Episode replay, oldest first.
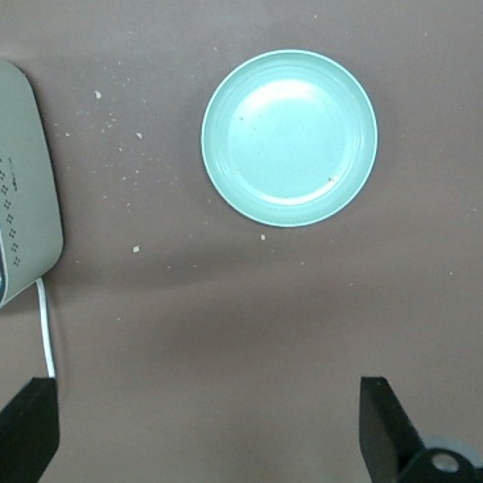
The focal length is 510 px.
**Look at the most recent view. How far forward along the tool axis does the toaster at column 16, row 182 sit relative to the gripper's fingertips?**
Estimated 317 millimeters.

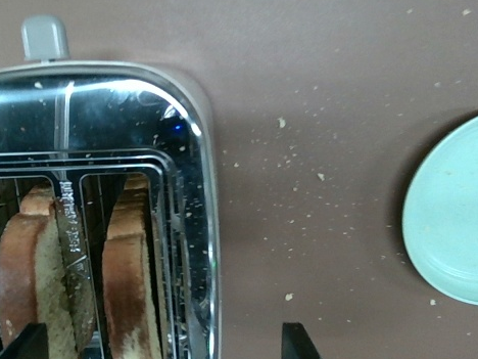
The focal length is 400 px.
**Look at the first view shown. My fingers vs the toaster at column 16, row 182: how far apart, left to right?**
About 202 millimeters to the left, I think.

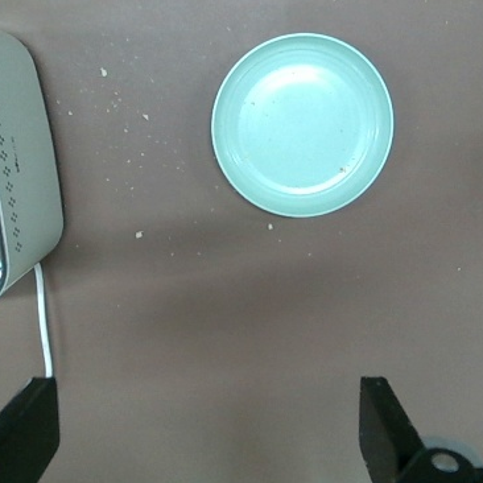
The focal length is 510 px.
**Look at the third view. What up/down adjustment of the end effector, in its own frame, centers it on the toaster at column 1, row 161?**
Move 67 millimeters up.

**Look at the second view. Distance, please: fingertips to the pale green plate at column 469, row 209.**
I estimate 355 millimeters.

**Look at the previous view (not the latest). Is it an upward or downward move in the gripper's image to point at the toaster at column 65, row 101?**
Move the hand up.

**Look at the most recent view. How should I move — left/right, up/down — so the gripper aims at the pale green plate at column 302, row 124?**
The offset is 76 millimeters to the right and 104 millimeters up.

